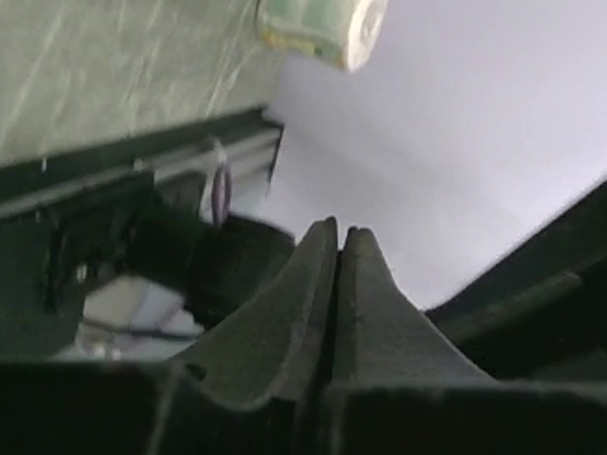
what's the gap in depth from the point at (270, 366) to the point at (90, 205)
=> About 43.6 cm
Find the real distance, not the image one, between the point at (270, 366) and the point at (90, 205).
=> About 46.0 cm
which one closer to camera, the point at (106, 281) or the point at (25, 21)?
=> The point at (25, 21)
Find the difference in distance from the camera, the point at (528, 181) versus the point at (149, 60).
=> About 22.6 cm
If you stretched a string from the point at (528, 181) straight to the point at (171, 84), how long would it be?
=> About 39.1 cm
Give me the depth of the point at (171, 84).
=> About 56.6 cm
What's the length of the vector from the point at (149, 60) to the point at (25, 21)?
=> About 13.7 cm
